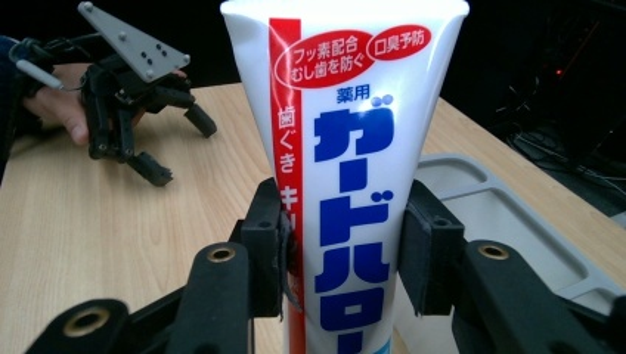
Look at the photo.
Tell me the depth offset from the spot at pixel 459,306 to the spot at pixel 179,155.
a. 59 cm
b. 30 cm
b.
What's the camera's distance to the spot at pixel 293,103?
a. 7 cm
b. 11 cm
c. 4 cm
a.
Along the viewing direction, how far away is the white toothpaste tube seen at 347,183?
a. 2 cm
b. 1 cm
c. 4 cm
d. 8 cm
d.
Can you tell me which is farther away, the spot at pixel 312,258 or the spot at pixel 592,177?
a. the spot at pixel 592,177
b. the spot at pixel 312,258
a.
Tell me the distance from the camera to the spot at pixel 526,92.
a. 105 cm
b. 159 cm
b.
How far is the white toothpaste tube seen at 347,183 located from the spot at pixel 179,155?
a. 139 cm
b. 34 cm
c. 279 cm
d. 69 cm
b.
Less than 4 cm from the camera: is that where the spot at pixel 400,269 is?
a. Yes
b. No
b.
